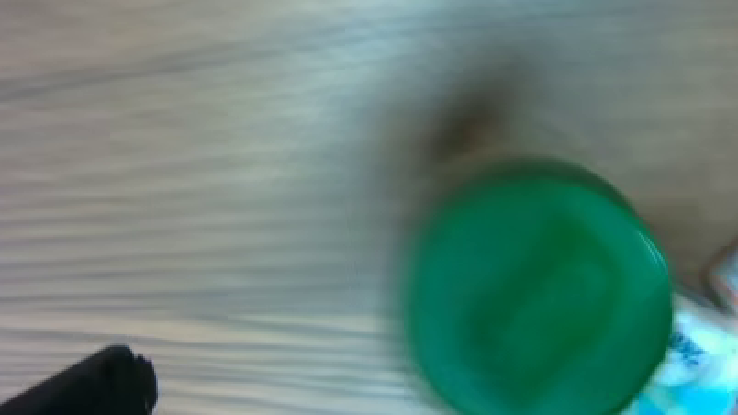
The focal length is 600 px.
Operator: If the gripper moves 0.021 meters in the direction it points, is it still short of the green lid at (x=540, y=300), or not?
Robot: yes
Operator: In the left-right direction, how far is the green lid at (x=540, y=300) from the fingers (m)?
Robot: right: 0.018
